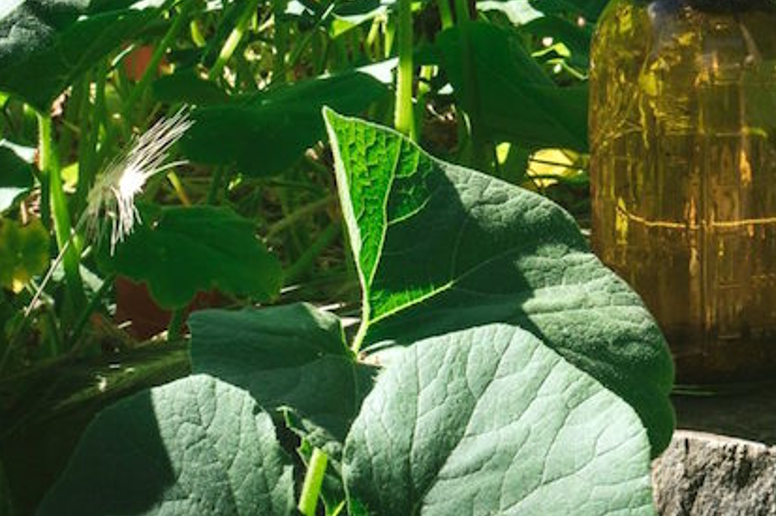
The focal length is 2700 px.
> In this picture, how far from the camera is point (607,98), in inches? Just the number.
56.7
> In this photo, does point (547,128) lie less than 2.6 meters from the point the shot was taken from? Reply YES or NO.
YES
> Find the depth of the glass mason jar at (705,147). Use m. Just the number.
1.411
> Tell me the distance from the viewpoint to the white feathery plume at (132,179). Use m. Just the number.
1.297
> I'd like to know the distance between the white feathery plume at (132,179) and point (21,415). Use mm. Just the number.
172
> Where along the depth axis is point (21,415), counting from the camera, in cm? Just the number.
139.4
